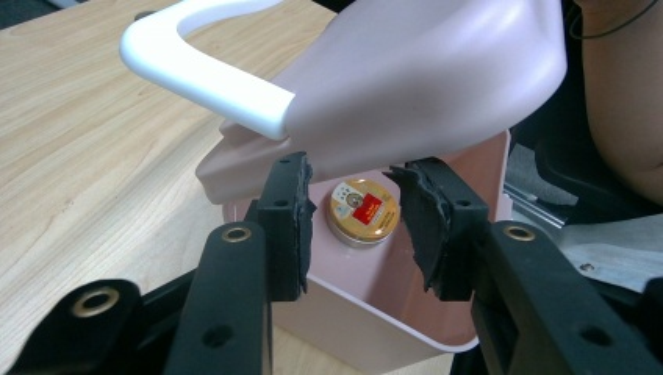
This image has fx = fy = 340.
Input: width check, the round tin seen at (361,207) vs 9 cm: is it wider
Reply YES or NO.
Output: NO
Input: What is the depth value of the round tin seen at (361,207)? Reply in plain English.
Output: It's about 33.5 cm away.
